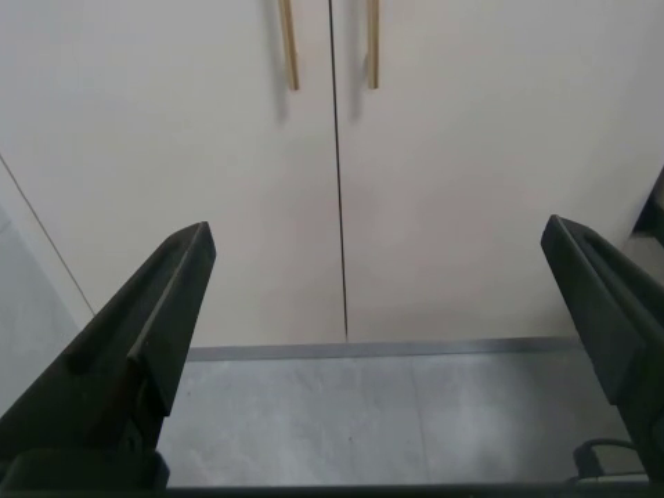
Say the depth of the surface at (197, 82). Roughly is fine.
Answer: 476 millimeters
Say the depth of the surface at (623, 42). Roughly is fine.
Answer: 441 millimeters
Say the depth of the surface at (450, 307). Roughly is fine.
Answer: 704 millimeters
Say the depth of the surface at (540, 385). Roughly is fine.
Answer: 780 millimeters
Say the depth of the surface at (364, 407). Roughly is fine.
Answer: 771 millimeters
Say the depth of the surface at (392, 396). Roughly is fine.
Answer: 782 millimeters
